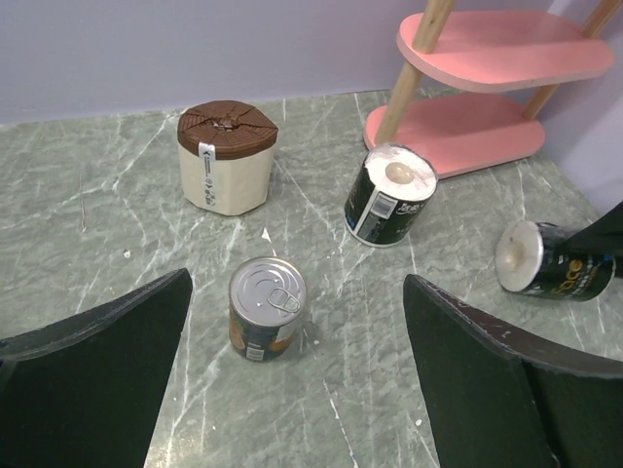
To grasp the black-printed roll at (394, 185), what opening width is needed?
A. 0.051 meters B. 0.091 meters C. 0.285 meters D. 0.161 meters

B

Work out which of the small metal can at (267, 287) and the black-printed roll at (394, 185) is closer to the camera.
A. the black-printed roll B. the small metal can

B

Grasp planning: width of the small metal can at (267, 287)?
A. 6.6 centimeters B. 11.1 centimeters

A

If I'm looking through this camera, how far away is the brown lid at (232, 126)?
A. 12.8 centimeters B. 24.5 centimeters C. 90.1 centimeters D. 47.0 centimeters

D

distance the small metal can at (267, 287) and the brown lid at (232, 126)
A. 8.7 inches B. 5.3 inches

A

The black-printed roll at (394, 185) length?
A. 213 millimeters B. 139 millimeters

B

